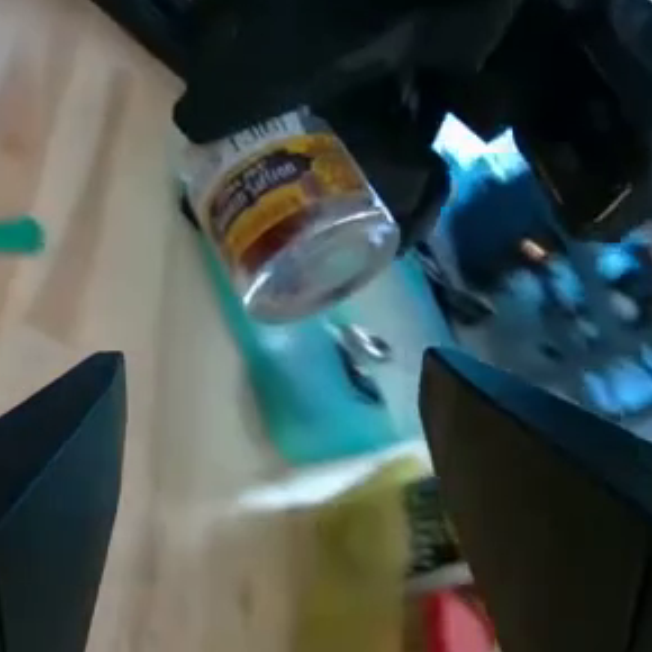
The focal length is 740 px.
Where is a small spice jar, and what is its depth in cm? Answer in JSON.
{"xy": [297, 223], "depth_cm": 16.6}
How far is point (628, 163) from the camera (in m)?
0.195
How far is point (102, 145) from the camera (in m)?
0.461
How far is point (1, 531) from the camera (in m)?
0.060
